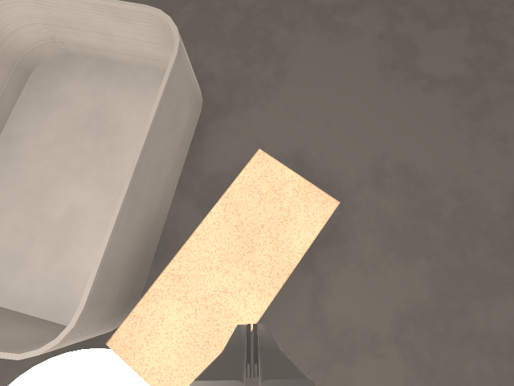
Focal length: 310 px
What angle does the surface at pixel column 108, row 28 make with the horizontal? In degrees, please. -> 90
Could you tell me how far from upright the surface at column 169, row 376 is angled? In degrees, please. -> 90
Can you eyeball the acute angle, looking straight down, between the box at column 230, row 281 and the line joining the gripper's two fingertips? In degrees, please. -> 53
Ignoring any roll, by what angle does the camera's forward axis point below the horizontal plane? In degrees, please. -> 74
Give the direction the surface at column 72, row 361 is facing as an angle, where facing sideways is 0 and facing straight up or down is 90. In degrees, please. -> 64
